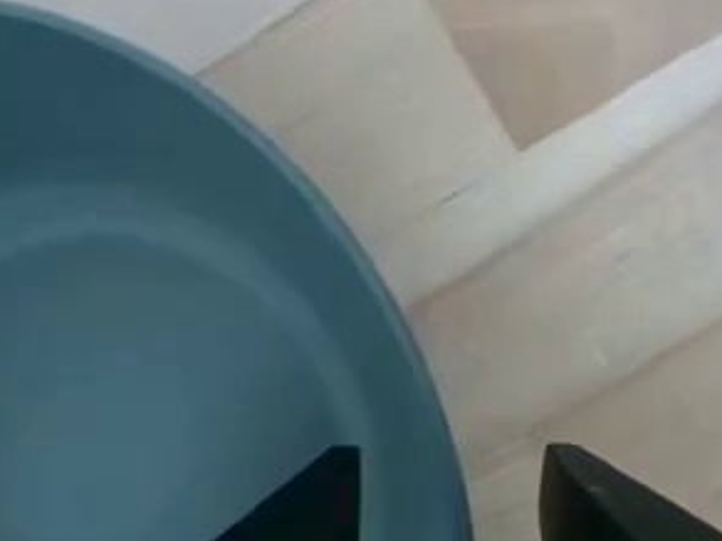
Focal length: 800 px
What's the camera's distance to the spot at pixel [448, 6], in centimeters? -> About 15.7 cm
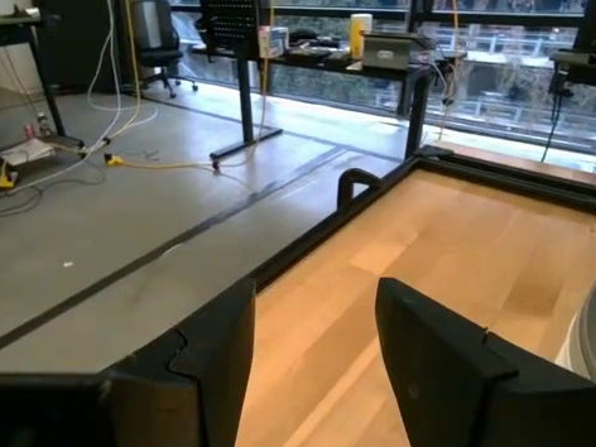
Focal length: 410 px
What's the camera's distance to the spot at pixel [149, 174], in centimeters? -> About 247.8 cm
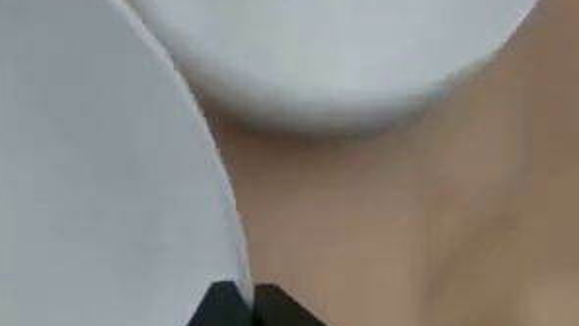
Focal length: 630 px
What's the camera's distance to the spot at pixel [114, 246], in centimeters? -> About 13.1 cm
